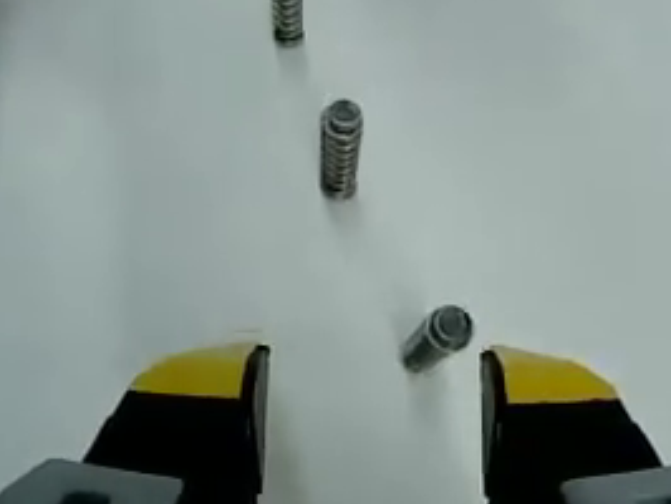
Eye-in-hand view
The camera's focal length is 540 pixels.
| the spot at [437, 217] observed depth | 23.9cm |
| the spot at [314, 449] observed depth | 20.2cm |
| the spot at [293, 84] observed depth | 26.1cm |
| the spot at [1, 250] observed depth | 22.2cm |
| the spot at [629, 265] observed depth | 23.2cm |
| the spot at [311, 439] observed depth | 20.3cm |
